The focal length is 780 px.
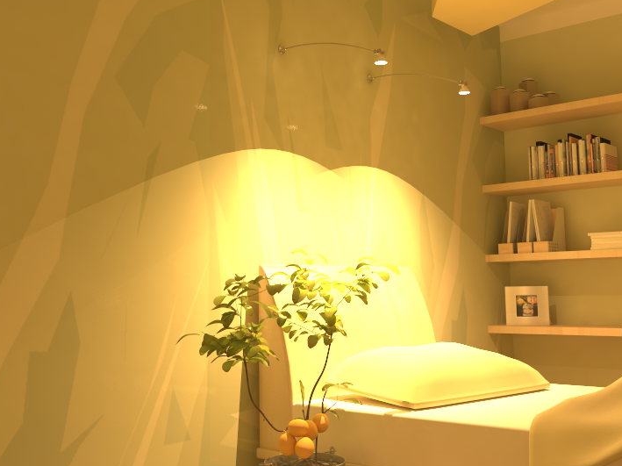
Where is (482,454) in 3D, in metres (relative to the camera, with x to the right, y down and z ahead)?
(0.51, 0.66, 2.34)

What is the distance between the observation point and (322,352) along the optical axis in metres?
3.03

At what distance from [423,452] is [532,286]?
2.11 meters

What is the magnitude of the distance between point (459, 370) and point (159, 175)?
1.28m

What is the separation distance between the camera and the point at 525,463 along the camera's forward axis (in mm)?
2248

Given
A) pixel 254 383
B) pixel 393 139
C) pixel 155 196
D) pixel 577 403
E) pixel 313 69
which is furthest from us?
pixel 393 139

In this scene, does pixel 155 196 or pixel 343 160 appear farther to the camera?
pixel 343 160

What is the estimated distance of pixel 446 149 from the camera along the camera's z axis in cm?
420

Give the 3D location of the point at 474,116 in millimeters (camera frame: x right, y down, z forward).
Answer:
(942, -674, 4461)

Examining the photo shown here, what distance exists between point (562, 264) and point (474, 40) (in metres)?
1.40

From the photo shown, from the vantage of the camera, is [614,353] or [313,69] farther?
[614,353]

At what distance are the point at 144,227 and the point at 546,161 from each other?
8.29 ft

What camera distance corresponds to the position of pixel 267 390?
294cm

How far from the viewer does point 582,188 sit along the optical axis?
4.35m

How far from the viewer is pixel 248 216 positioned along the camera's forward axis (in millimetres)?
3033

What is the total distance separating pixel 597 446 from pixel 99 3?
2.03 metres

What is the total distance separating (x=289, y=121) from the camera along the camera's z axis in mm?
3242

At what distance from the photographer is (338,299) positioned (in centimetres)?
322

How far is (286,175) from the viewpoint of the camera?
3.21 meters

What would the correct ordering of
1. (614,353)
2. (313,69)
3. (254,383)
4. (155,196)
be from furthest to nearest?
1. (614,353)
2. (313,69)
3. (254,383)
4. (155,196)

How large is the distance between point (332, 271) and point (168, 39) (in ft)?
3.83

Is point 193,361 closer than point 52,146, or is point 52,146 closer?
point 52,146

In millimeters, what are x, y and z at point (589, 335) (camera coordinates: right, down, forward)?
(1552, 570, 4341)
